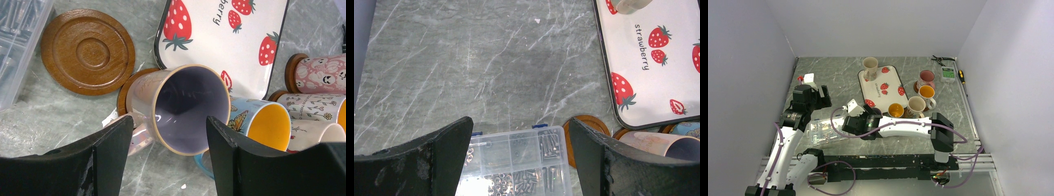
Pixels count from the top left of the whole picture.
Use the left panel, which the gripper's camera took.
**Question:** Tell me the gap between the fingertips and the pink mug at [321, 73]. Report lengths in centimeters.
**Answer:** Approximately 39.4 cm.

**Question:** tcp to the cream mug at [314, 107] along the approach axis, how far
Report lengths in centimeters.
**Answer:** 11.5 cm ahead.

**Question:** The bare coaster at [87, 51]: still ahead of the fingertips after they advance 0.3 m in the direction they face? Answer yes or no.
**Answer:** No

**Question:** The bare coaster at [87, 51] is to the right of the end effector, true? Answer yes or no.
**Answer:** No

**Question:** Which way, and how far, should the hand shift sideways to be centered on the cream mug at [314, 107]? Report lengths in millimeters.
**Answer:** It comes to 262 mm right.

